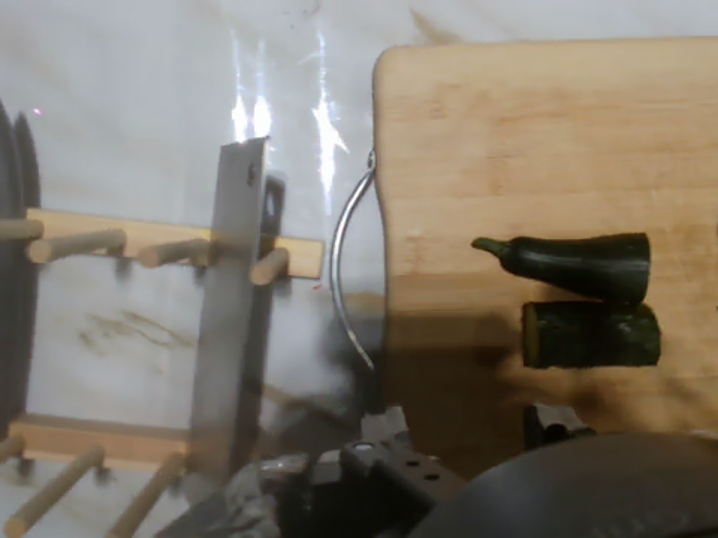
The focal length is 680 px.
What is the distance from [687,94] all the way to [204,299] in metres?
0.275

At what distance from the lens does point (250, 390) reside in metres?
0.374

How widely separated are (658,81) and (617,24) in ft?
0.138

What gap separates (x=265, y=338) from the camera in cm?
37.3

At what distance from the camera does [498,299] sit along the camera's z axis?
359 millimetres

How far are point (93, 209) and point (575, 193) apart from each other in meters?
0.257

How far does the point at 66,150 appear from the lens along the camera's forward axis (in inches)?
14.24

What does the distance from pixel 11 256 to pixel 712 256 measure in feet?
1.196

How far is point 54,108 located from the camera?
0.360 metres

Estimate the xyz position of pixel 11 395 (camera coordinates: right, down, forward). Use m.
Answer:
(-0.183, 0.067, 0.355)

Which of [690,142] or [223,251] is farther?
[690,142]

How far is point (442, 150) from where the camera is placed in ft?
1.155

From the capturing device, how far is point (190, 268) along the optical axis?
1.209 feet

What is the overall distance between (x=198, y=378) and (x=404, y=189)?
0.152 m

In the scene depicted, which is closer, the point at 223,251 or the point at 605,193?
the point at 223,251

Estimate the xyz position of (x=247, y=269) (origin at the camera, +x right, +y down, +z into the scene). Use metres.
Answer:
(-0.048, 0.000, 0.288)

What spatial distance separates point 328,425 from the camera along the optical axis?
1.238 ft

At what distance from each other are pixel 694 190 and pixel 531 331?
0.116 m

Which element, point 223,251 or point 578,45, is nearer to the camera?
point 223,251

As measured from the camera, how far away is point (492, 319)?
0.360m

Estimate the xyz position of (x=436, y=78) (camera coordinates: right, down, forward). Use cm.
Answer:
(3.9, -9.8, 34.9)
